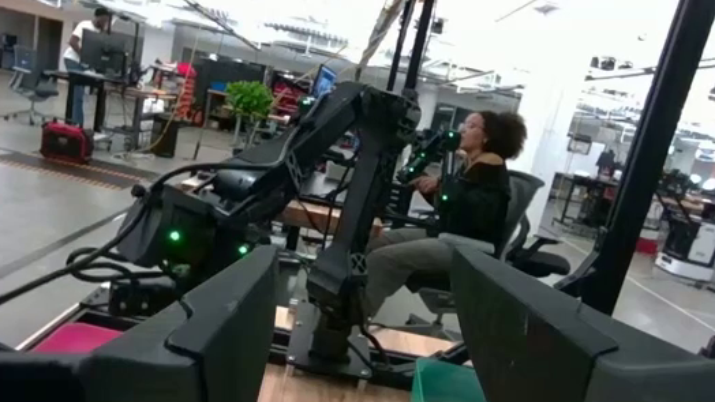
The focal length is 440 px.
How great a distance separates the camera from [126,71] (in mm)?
4840

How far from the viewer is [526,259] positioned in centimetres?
331.7

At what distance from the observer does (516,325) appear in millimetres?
80

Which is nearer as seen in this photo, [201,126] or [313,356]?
[313,356]

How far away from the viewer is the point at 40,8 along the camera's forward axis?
15.691ft

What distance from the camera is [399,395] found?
2.141 feet

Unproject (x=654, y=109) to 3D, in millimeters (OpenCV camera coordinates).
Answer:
(390, -121, 597)

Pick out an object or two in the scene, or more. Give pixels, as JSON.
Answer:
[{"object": "seated person", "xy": [460, 217]}]

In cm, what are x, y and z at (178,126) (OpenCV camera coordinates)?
(-218.2, -91.0, 522.4)

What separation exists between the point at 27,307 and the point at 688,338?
4.39 metres

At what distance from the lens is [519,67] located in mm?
4787

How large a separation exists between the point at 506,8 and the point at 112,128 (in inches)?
184.31

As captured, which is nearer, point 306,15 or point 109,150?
point 306,15

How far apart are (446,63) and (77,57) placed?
412.0 cm

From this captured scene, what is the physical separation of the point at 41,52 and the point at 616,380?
635.6 cm

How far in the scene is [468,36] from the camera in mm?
4765

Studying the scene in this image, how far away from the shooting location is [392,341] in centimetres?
77.7

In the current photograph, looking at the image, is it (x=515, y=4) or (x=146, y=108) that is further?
(x=146, y=108)
